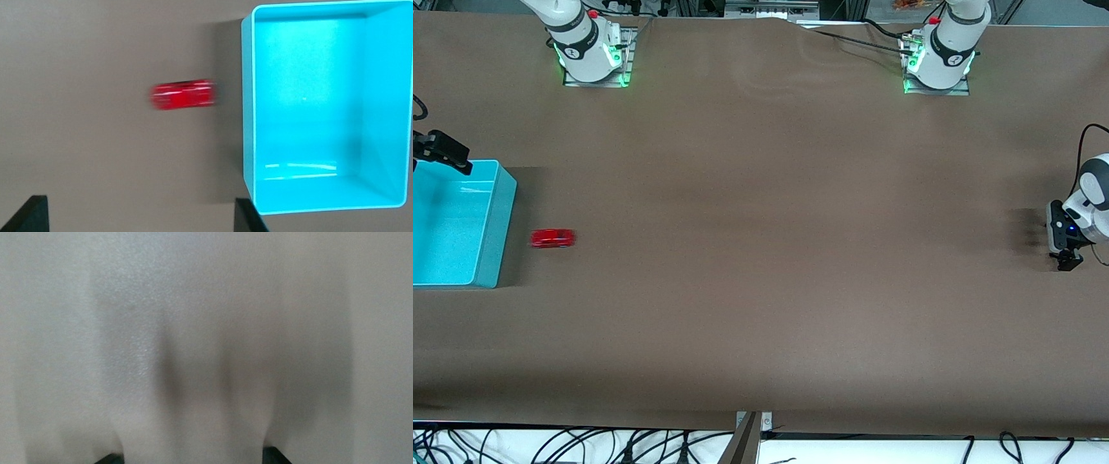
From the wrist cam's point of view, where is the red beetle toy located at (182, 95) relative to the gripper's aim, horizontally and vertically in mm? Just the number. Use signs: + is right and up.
(45, 2)
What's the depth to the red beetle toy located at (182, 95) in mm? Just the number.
560
